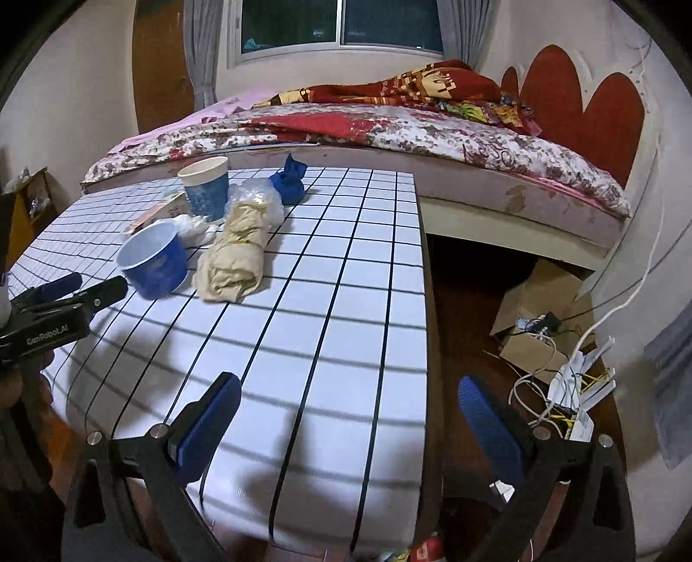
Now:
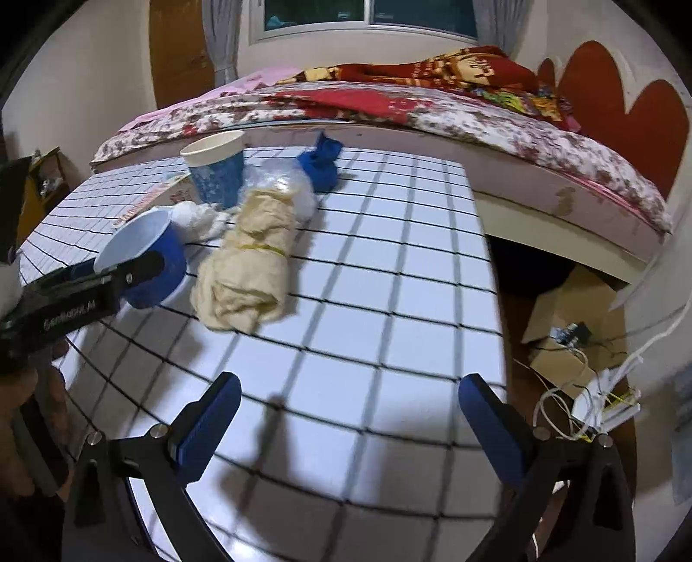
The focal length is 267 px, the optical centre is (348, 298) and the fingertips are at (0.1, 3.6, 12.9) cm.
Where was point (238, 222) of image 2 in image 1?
[226, 226]
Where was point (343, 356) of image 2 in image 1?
[302, 312]
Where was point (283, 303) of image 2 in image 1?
[259, 281]
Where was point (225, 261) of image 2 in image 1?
[218, 252]
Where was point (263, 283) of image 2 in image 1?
[246, 265]
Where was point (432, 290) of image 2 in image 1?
[372, 266]
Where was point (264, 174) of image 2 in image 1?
[244, 191]
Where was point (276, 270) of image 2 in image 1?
[255, 257]
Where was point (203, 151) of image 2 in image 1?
[198, 173]
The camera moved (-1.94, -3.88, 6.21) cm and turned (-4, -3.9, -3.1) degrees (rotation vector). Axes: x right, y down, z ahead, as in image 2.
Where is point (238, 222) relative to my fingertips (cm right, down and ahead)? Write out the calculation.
Match in image 1: (226, 226)
Lens distortion: too large to triangulate
Depth by eye ≈ 18.0 cm
Right of the camera ≈ -8.1 cm
Down from the camera ≈ -5.6 cm
Offset = (right, down, depth) - fingertips = (-8.1, -5.6, 18.0) - (0.1, 3.6, 12.9) = (-8.2, -9.2, 5.1) cm
Is that point where the fingertips would close? no
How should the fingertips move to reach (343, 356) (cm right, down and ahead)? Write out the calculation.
Match in image 1: (302, 312)
Lens distortion: small
Corrected for the turn = (302, 312) rotated by (4, 3.9, 3.1) degrees = (320, 291)
Disparity in y = 291 - 356 = -65 px
Pixels from centre = 291 - 298 = -7 px
Depth = (focal length * move down - pixels from centre * move ahead) / disparity = (267 * (-3.88) - (-7) * 6.21) / (-65) = (-1035.96 - (-43.47)) / (-65) = -992.49 / (-65) = 15.3 cm
Right of the camera = (x - centre x) * depth / focal length = (343 - 348) * 15.3 / 267 = -0.3 cm
Down from the camera = (y - centre y) * depth / focal length = (356 - 298) * 15.3 / 267 = 3.3 cm
Offset = (right, down, depth) - fingertips = (-0.3, 3.3, 15.3) - (0.1, 3.6, 12.9) = (-0.4, -0.3, 2.4) cm
Is that point where the fingertips would close? no
